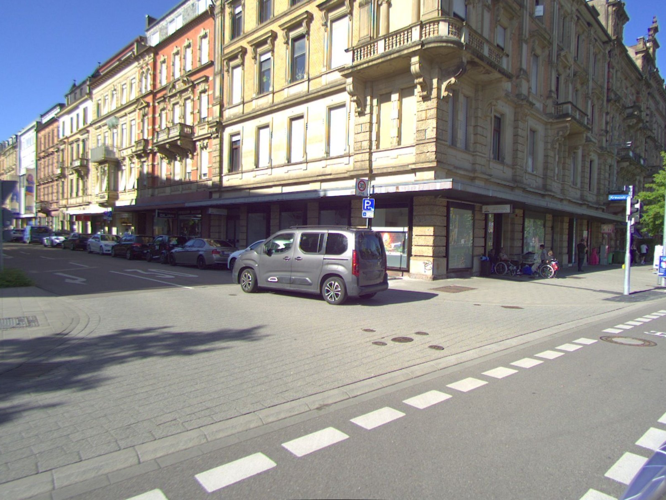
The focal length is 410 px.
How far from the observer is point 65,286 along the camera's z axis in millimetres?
12153

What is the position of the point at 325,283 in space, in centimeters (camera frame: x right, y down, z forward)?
(-18, 77, 995)

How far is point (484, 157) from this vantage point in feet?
58.5

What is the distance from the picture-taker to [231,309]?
8.62 m

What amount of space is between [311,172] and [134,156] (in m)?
20.7

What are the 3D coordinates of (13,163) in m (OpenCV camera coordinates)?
(-53.70, -13.96, 70.19)

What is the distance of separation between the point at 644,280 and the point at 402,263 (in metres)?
11.2

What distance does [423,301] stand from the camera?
10.7 m

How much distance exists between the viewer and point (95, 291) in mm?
11307

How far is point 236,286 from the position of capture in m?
12.6

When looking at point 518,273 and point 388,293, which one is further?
point 518,273

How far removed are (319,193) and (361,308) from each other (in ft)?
29.1

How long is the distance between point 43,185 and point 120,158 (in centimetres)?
2827

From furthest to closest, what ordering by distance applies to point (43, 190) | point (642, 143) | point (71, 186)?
1. point (43, 190)
2. point (71, 186)
3. point (642, 143)

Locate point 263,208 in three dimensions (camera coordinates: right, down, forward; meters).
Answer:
(-3.83, -2.18, 22.73)

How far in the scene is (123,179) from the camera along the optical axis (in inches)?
1477

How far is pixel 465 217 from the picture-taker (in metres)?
17.8

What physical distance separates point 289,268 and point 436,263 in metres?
7.16

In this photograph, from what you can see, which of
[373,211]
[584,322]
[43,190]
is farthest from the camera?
[43,190]

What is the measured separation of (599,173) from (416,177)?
861 inches

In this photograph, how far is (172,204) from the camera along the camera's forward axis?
1046 inches

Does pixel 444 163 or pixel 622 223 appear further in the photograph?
pixel 622 223

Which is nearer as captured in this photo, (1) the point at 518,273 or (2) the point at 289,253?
(2) the point at 289,253
